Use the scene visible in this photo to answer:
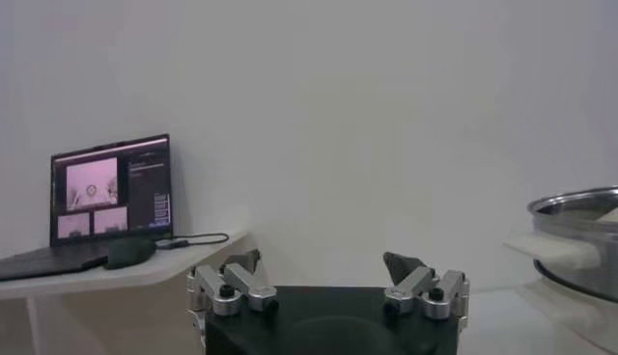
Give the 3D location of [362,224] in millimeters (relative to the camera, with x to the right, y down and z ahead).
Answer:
(124, 96, 742)

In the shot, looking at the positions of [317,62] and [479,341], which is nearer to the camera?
[479,341]

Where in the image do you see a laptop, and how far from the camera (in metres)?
(111, 189), 0.818 metres

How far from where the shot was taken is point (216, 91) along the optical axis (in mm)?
821

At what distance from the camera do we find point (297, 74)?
2.551 feet

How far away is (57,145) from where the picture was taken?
36.16 inches

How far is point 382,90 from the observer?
73.6cm

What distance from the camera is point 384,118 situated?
73.4 cm

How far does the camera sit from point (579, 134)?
2.131ft

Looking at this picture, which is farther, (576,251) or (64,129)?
(64,129)

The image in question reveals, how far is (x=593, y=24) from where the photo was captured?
2.122ft

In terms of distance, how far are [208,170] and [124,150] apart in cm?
22.8

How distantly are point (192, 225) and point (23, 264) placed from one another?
0.334m

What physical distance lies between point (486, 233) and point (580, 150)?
0.823ft

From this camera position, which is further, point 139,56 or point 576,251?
point 139,56

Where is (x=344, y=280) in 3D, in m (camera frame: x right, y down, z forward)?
(0.083, 0.229, 0.749)

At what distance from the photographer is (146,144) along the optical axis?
81.4 centimetres

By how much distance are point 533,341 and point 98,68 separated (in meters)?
1.163
